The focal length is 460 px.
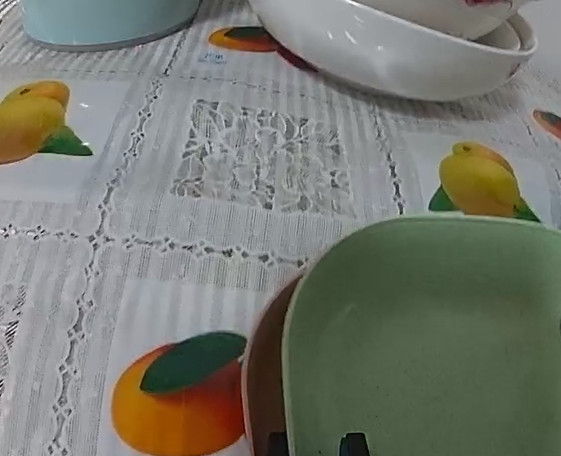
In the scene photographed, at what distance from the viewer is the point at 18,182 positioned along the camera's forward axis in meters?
0.18

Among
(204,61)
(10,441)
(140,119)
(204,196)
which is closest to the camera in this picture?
(10,441)

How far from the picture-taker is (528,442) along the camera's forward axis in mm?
135

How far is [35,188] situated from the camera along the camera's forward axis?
0.594 ft

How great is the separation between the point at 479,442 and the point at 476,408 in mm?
13

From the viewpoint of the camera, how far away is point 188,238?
0.18 metres

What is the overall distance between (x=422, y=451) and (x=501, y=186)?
6.34 inches

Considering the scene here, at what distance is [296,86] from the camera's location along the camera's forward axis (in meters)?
0.26

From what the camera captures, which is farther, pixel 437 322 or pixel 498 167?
pixel 498 167

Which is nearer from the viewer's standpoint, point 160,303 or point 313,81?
point 160,303

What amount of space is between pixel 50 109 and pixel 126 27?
81 millimetres

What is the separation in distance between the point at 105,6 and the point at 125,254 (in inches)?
6.83

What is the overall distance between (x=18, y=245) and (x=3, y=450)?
0.08 metres

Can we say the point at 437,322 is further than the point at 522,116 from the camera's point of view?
No

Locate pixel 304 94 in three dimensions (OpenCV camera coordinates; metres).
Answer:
(0.013, -0.078, 0.257)

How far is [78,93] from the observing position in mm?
225

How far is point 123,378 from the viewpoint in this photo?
0.14m

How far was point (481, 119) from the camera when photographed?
11.30 inches

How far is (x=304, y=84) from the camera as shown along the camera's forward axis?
0.27 metres

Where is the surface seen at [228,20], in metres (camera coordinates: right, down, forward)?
(-0.039, -0.152, 0.305)

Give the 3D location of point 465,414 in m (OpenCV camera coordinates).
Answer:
(0.066, 0.064, 0.142)

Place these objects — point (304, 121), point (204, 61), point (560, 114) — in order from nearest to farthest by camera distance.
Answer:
point (304, 121) < point (204, 61) < point (560, 114)

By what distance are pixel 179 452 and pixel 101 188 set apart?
114 millimetres
